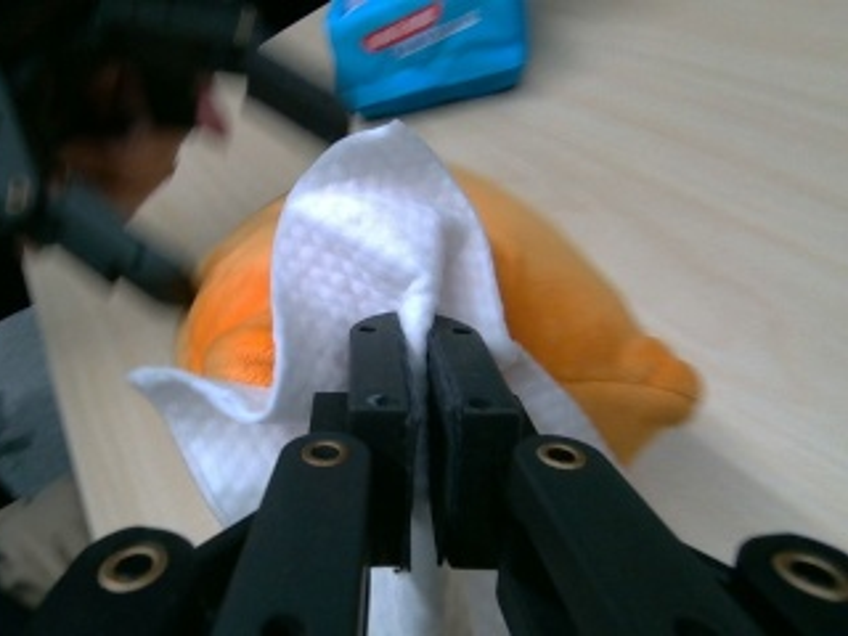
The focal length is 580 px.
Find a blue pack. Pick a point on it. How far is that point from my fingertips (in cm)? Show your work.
Where the fingertips would meet: pixel (397, 351), depth ≈ 11.2 cm
Blue pack: pixel (425, 51), depth ≈ 32.8 cm
Forward = object depth − fingertip depth = 32.8 − 11.2 = 21.6 cm
Right of the fingertips ≈ 3.3 cm
Down from the fingertips ≈ -15.9 cm
Total distance = √(forward² + right² + down²) = √(21.6² + 3.3² + (-15.9)²) = 27.0 cm
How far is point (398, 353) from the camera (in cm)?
9.1
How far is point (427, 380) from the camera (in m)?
0.095
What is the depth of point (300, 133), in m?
0.184
